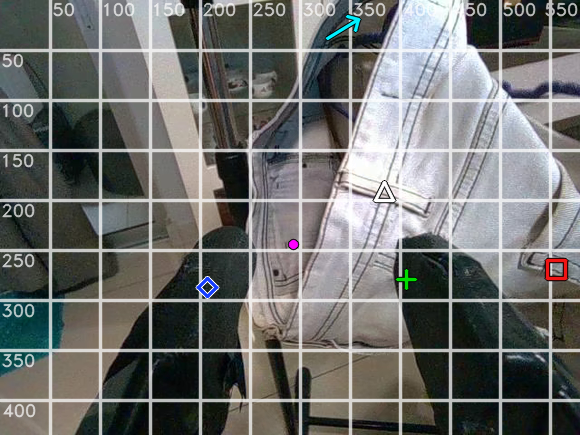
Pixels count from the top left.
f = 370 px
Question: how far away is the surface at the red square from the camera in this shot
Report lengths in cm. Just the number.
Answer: 23

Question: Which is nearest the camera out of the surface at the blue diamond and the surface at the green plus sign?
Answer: surface at the blue diamond

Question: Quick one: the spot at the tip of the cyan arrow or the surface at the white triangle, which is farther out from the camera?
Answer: spot at the tip of the cyan arrow

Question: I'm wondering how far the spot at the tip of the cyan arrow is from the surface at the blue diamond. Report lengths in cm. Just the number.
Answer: 29

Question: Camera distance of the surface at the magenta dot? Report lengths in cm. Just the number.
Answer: 41

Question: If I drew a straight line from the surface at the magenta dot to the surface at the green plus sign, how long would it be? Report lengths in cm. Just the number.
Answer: 32

